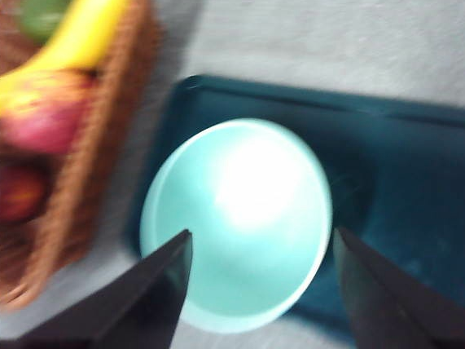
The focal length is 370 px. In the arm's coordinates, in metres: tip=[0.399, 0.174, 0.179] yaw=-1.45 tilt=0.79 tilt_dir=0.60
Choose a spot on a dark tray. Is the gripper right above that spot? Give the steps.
Dark tray: at (422, 174)
Going straight down, the gripper lands at: (330, 252)
Error right in the picture ≈ 0.050 m
Error up in the picture ≈ 0.051 m
Picture right, in the arm's axes = (cos(yaw), sin(yaw)) = (cos(-1.45), sin(-1.45)) = (0.121, -0.993)
Picture up, in the arm's axes = (-sin(yaw), cos(yaw)) = (0.993, 0.121)
Move = error right × picture right + error up × picture up = 0.050 × (0.121, -0.993) + 0.051 × (0.993, 0.121) = (0.057, -0.043) m
New position = tip + move = (0.399, 0.174) + (0.057, -0.043) = (0.456, 0.131) m
Distance to move = √(0.057² + (-0.043)²) = 0.071 m
Lined up (within 0.02 m)? 0.071 ≥ 0.02, so no
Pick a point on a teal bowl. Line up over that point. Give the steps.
Teal bowl: at (244, 183)
Going straight down, the gripper lands at: (330, 252)
Error right in the picture ≈ -0.074 m
Error up in the picture ≈ 0.052 m
Picture right, in the arm's axes = (cos(yaw), sin(yaw)) = (cos(-1.45), sin(-1.45)) = (0.121, -0.993)
Picture up, in the arm's axes = (-sin(yaw), cos(yaw)) = (0.993, 0.121)
Move = error right × picture right + error up × picture up = -0.074 × (0.121, -0.993) + 0.052 × (0.993, 0.121) = (0.043, 0.080) m
New position = tip + move = (0.399, 0.174) + (0.043, 0.080) = (0.442, 0.254) m
Distance to move = √(0.043² + 0.080²) = 0.091 m
Already lined up (within 0.02 m)? 0.091 ≥ 0.02, so no
